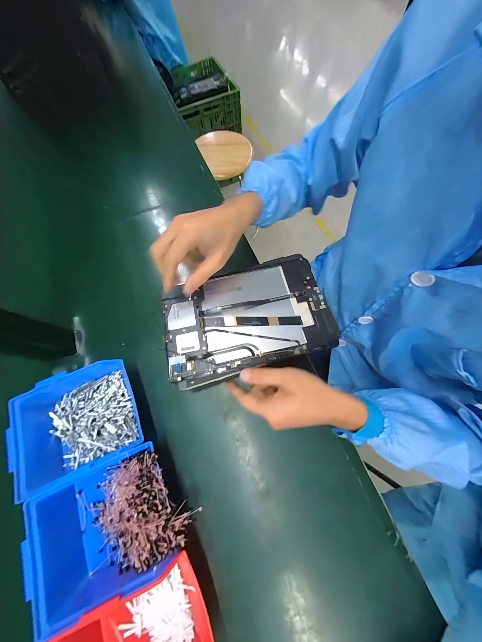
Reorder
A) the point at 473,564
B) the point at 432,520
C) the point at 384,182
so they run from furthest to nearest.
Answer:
the point at 432,520 > the point at 473,564 > the point at 384,182

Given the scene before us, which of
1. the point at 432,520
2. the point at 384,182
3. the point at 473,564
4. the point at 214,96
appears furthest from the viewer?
the point at 214,96

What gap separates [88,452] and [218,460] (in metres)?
0.180

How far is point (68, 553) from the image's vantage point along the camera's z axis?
244 mm

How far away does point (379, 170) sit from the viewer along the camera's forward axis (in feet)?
0.696

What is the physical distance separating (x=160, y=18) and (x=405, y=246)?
5.683ft

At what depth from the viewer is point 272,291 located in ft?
1.033

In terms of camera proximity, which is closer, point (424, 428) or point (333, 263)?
point (424, 428)

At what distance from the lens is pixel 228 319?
29.9cm

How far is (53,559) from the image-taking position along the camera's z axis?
0.757ft

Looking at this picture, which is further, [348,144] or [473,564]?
[473,564]

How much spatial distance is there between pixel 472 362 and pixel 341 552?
27.8 cm

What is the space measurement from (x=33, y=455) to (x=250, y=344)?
0.326 m

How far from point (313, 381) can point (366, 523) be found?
0.203m

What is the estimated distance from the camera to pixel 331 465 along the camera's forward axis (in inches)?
11.27

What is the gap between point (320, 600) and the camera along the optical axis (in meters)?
0.240

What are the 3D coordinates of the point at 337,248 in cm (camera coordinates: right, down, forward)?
(22.1, -16.8, 46.6)

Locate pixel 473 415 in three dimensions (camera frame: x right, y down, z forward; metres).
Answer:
(0.288, 0.117, 0.251)

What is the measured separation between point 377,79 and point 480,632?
1.915 feet

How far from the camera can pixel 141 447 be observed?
25.4 cm

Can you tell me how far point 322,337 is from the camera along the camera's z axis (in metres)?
0.285

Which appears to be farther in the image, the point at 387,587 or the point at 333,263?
the point at 333,263

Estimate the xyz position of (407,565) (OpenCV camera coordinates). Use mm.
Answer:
(201, 295, 245)
